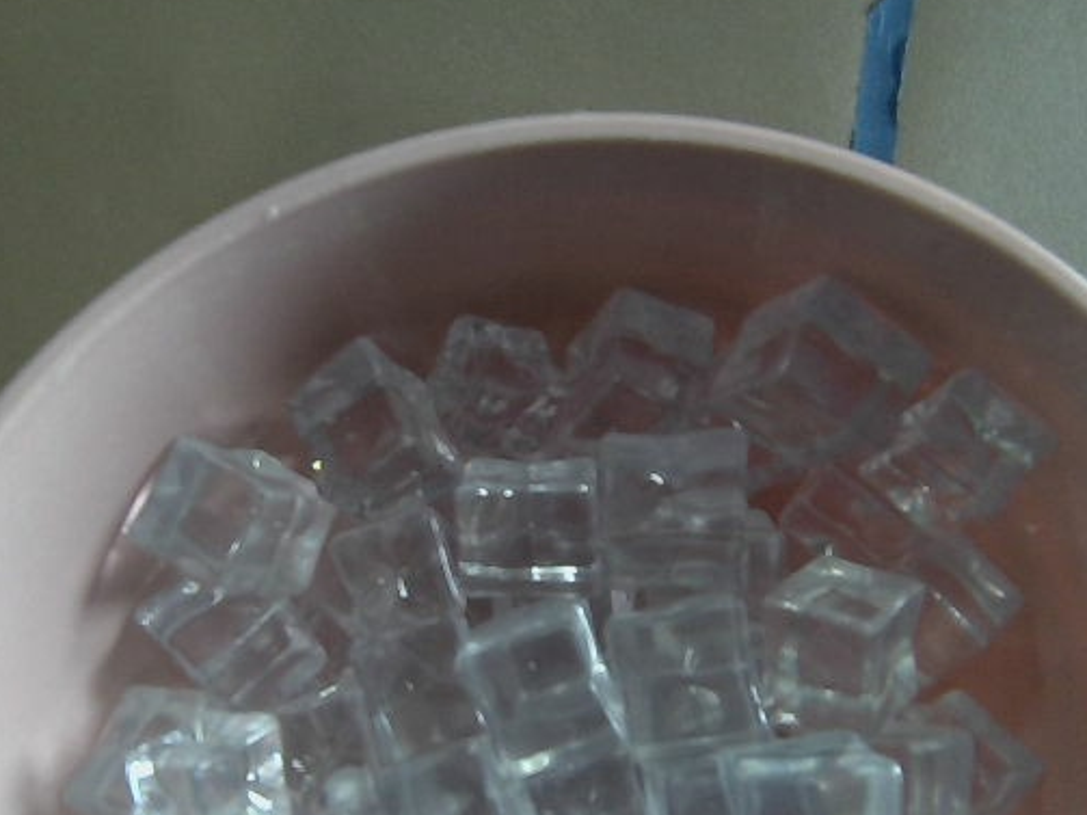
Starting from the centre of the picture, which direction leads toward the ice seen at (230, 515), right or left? left
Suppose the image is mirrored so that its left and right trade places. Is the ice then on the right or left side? right
